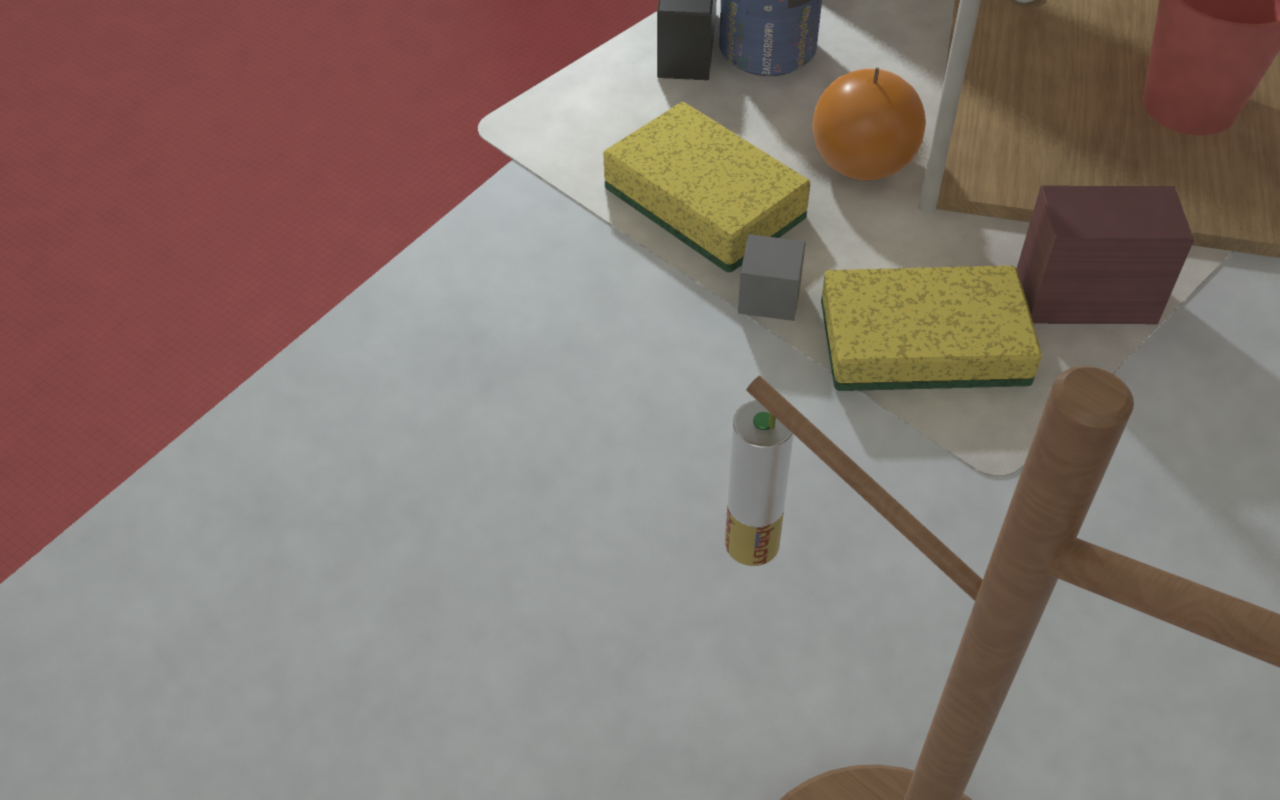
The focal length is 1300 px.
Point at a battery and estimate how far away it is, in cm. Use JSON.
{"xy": [756, 485], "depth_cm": 39.5}
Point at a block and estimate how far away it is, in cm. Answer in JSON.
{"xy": [1103, 254], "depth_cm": 71.8}
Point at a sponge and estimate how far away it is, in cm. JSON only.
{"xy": [705, 184], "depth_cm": 79.8}
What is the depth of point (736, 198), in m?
0.789
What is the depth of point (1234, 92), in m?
0.821
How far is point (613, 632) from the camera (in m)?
0.638
